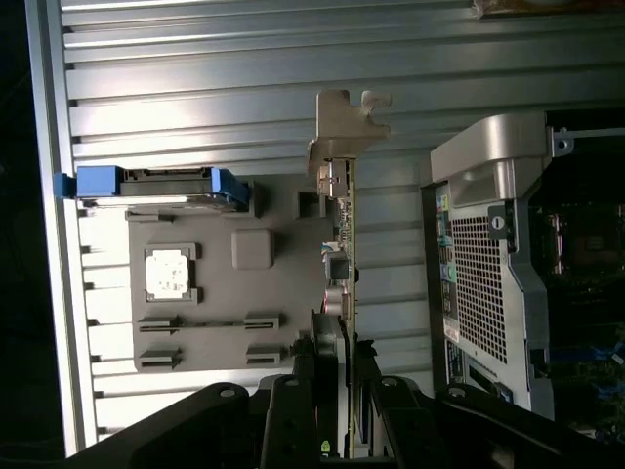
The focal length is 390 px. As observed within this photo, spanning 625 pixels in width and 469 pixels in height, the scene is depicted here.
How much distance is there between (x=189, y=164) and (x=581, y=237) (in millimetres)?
426

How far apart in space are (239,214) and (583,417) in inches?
16.58

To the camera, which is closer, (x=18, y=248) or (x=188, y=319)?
(x=188, y=319)

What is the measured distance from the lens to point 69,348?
0.420 metres

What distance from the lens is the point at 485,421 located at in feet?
0.305

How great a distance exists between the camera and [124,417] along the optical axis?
1.388ft

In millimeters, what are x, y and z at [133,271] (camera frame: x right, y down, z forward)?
(-191, 34, 411)

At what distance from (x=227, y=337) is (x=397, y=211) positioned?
9.05 inches

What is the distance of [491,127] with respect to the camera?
256 mm

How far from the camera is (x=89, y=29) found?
0.422 m

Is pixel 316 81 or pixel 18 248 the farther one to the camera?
pixel 18 248

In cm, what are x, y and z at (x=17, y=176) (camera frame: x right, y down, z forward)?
(-97.8, -20.9, 126.3)

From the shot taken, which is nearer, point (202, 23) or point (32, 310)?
point (202, 23)

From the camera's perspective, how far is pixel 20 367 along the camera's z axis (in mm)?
1262

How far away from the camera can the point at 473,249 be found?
1.073 ft

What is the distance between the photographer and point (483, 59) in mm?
419

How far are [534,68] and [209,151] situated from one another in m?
0.369

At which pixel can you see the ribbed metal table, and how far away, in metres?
[195,113], 0.419 metres
